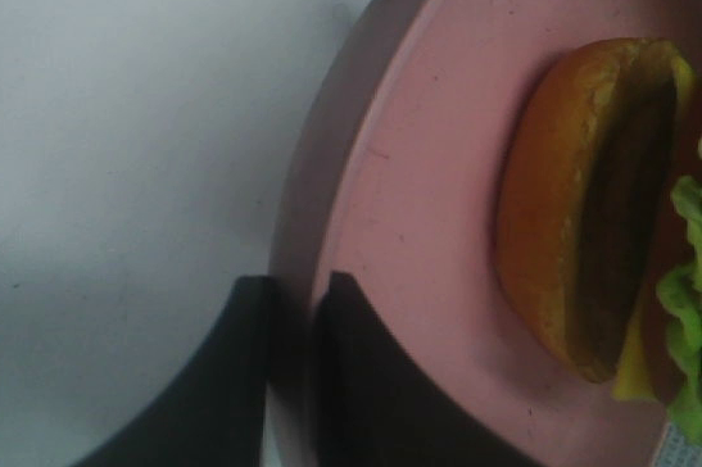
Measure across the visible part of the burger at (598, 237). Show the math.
Physical size ≈ 8.3 cm
Opposite edges: (598, 41), (598, 381)
Apparent size = 381 - 41 = 340 px
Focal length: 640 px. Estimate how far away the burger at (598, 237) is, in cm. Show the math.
Distance = focal length · physical size / apparent size = 640 · 8.3 / 340 = 15.6 cm
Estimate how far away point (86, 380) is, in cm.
25.4
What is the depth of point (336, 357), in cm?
8.8
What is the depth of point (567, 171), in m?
0.15
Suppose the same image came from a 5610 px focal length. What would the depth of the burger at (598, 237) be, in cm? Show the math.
Distance = focal length · physical size / apparent size = 5610 · 8.3 / 340 = 137.0 cm
